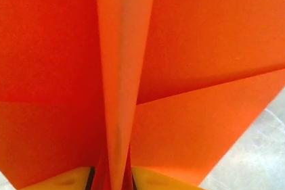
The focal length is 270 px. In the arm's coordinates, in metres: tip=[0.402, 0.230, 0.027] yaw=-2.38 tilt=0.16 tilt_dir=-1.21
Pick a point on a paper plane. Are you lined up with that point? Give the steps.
Paper plane: at (28, 18)
Going straight down, the gripper lands at: (110, 180)
Offset right in the picture: about -0.025 m
Offset up in the picture: about 0.055 m
Picture right, in the arm's axes = (cos(yaw), sin(yaw)) = (cos(-2.38), sin(-2.38)) = (-0.724, -0.690)
Picture up, in the arm's axes = (-sin(yaw), cos(yaw)) = (0.690, -0.724)
Move = offset right * picture right + offset up * picture up = -0.025 * (-0.724, -0.690) + 0.055 * (0.690, -0.724) = (0.056, -0.023) m
Goal = tip + move = (0.402, 0.230) + (0.056, -0.023) = (0.458, 0.207) m
Distance to move = sqrt(0.056^2 + (-0.023)^2) = 0.061 m
Lined up (within 0.02 m)? 0.061 >= 0.02, so no
